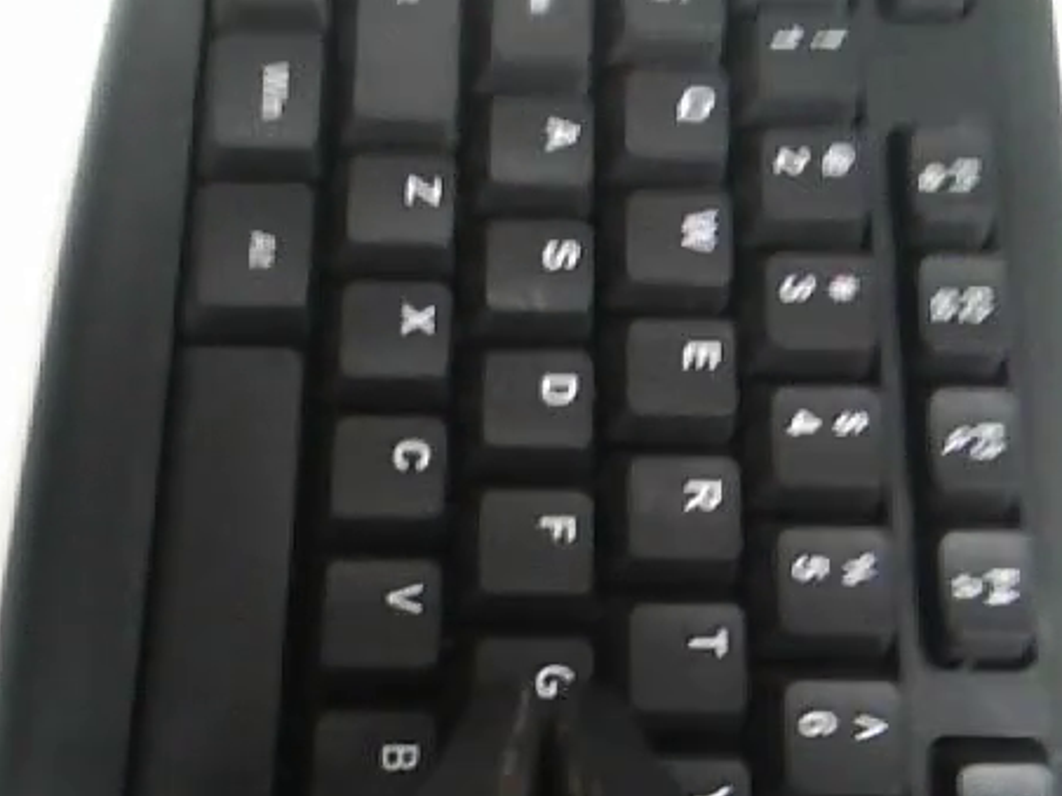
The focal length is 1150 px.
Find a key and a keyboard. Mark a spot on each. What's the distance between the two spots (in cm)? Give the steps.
Key: pixel (252, 231), depth ≈ 15.6 cm
Keyboard: pixel (555, 339), depth ≈ 15.5 cm
Gap across the image ≈ 4.3 cm
Depth gap = 15.6 - 15.5 = 0.1 cm
Total distance = √(gap across the image² + depth gap²) = √(4.3² + 0.1²) = 4.3 cm
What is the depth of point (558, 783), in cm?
9.8
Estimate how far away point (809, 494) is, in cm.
14.8
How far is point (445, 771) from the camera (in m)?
0.094
